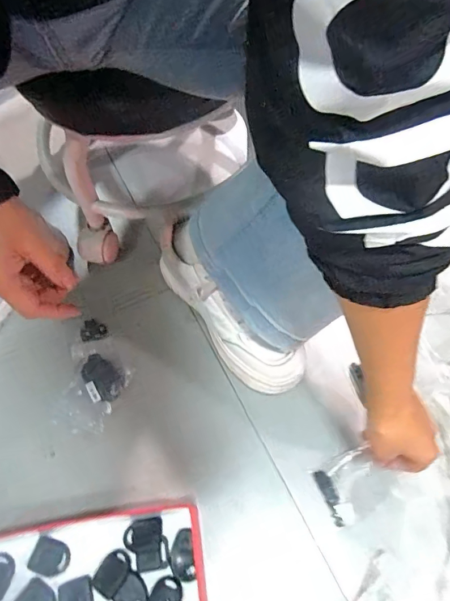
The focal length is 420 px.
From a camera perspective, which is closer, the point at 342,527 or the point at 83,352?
the point at 342,527

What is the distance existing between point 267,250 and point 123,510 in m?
0.310

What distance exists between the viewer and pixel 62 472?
0.465 metres

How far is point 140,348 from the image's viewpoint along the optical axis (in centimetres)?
53.2

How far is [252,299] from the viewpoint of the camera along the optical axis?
41.7cm

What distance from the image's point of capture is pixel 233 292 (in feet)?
1.403

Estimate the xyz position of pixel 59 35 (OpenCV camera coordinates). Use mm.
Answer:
(-132, -212, 337)

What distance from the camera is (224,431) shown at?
486mm

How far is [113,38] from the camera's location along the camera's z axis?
352mm

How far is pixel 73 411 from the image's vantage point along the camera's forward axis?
495 mm

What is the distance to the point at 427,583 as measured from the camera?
0.403m

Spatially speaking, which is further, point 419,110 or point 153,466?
point 153,466

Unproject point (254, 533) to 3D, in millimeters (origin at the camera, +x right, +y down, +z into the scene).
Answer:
(30, 243, 434)

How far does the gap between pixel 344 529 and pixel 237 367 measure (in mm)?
201

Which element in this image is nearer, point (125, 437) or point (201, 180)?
point (125, 437)

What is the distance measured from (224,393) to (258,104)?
0.360 meters

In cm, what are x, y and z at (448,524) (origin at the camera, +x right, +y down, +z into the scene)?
(23.0, 23.1, 42.7)

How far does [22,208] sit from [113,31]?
16.4 centimetres

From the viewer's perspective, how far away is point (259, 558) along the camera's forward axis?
16.67 inches

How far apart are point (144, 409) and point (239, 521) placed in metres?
0.163

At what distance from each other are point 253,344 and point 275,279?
0.095 m

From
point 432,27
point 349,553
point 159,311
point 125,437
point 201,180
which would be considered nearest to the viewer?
point 432,27

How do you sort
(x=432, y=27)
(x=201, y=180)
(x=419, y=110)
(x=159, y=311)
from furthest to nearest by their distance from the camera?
1. (x=201, y=180)
2. (x=159, y=311)
3. (x=419, y=110)
4. (x=432, y=27)
